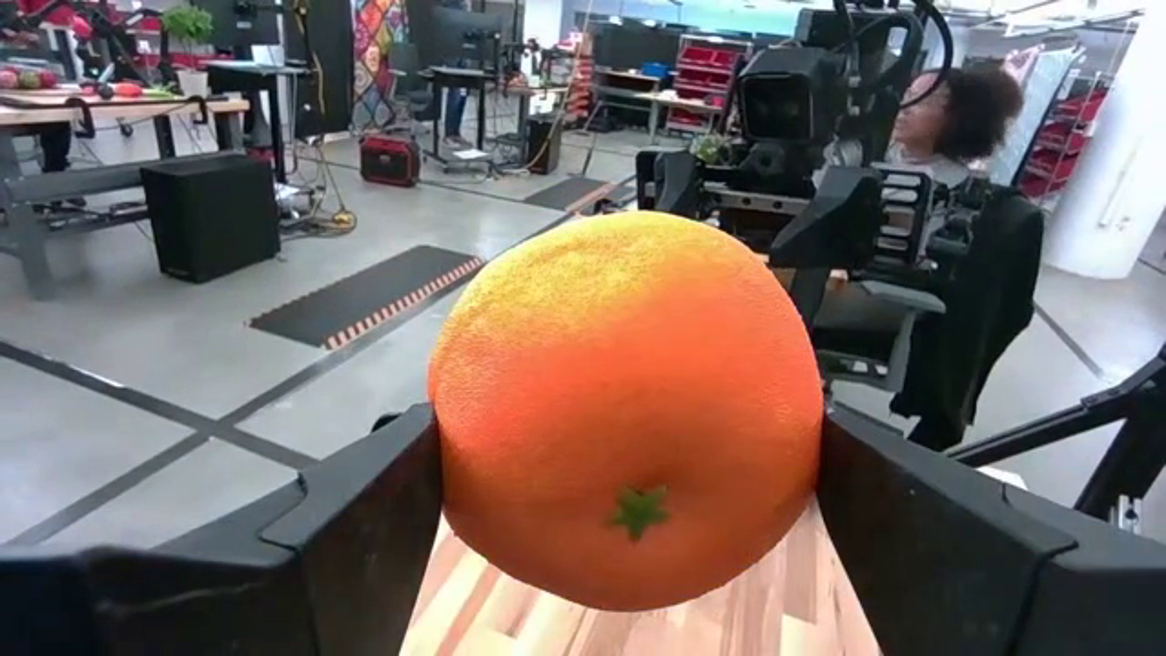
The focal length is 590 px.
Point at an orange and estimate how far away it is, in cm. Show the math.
Pixel: (625, 389)
Edge pixels: (601, 218), (654, 606)
Size in pixels = sqrt((654 - 601)^2 + (606 - 218)^2) = 392 px
Physical size: about 6.5 cm
Distance = focal length * physical size / size in pixels = 590 * 6.5 / 392 = 9.8 cm
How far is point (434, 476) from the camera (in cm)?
9.4
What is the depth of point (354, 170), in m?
5.311
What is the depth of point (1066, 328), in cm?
356.8
